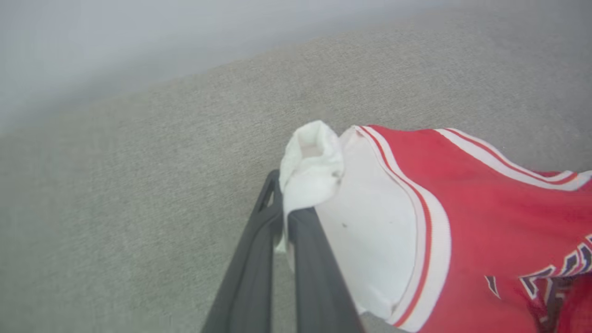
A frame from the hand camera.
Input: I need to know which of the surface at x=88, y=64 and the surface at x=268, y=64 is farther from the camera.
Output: The farther one is the surface at x=88, y=64.
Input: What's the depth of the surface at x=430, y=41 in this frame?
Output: Maybe 11.2 inches.
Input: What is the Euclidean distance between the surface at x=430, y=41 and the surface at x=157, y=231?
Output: Around 14.7 inches.
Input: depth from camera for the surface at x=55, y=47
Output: Roughly 11.3 inches.
